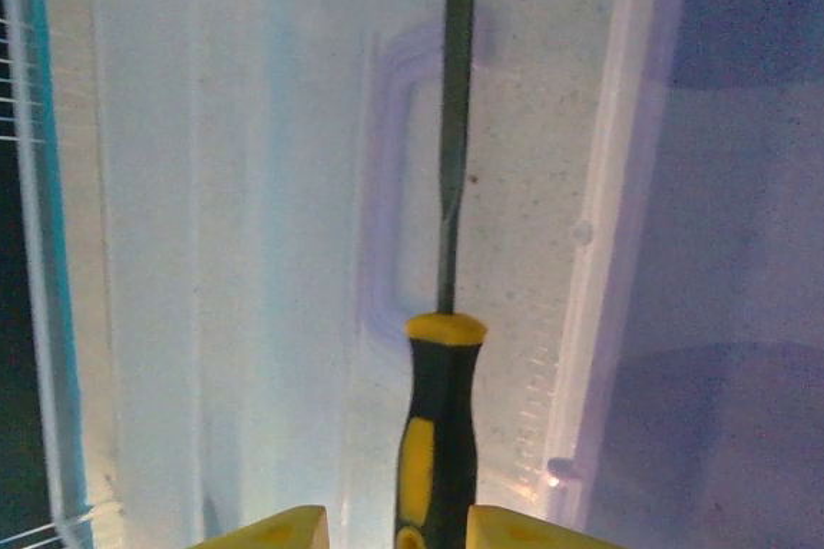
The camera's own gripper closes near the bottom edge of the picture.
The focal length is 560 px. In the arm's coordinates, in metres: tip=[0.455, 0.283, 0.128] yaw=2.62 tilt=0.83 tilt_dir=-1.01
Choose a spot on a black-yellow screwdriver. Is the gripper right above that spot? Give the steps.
Black-yellow screwdriver: pixel (430, 435)
Spot straight below the gripper: (644, 409)
Gap right in the picture ≈ -0.012 m
Gap up in the picture ≈ 0.009 m (measured parallel to the ground, though from here the point appears below the landing spot)
Picture right, in the arm's axes = (cos(yaw), sin(yaw)) = (cos(2.62), sin(2.62)) = (-0.867, 0.498)
Picture up, in the arm's axes = (-sin(yaw), cos(yaw)) = (-0.498, -0.867)
Move = gap right * picture right + gap up * picture up = -0.012 * (-0.867, 0.498) + 0.009 * (-0.498, -0.867) = (0.006, -0.014) m
Target = tip + move = (0.455, 0.283) + (0.006, -0.014) = (0.461, 0.269) m
Length of the move = sqrt(0.006^2 + (-0.014)^2) = 0.015 m
Lined up (within 0.02 m)? 0.015 < 0.02, so yes
